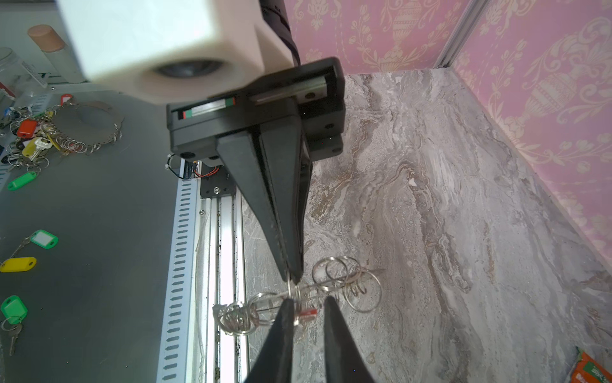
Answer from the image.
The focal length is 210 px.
> Let me check the distance from the surface at (481, 320) to the surface at (170, 234). Reply in plain English.
Around 57.9 cm, point to point.
> How far is the surface at (268, 160) from where the picture was taken? Reply in plain English.
11.3 cm.
> For this image, is the surface at (170, 234) less than 21 cm away from the camera? Write 1 for yes and 0 for no.
0
